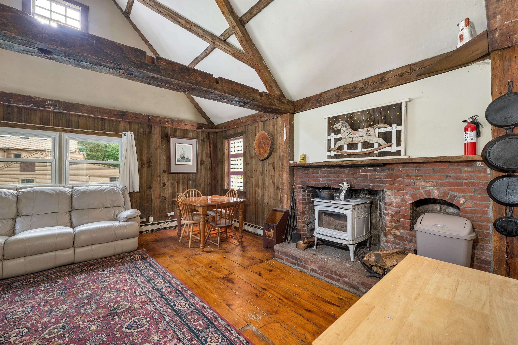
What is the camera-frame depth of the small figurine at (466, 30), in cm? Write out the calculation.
Edges: (468, 17), (457, 47)
Physical size across the view ≈ 30.6 cm
Size in pixels = √((468 - 457)² + (47 - 17)²) = 32 px
Focal length ≈ 200 px
Depth = focal length · physical size / size in pixels = 200 · 30.6 / 32 = 191.2 cm
